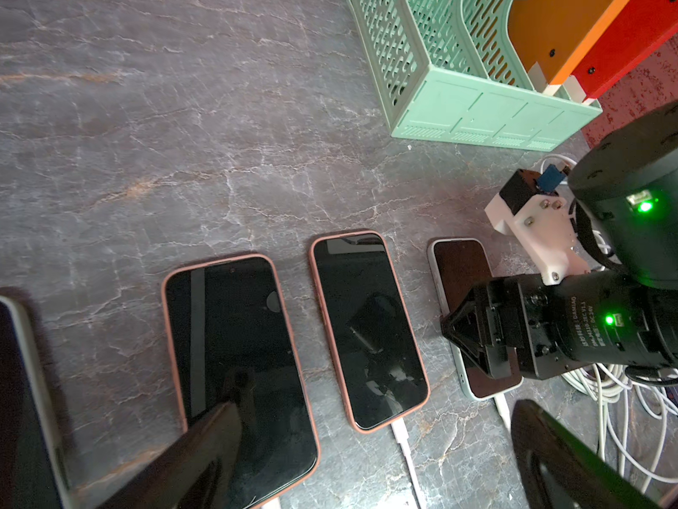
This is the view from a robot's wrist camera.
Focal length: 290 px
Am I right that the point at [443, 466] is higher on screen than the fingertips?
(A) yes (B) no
B
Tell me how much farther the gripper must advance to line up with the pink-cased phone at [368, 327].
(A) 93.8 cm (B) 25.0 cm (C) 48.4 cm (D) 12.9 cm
D
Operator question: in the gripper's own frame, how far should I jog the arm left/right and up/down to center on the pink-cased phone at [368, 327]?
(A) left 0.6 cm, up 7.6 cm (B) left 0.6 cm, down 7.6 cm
B
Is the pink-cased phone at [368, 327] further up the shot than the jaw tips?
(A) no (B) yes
B
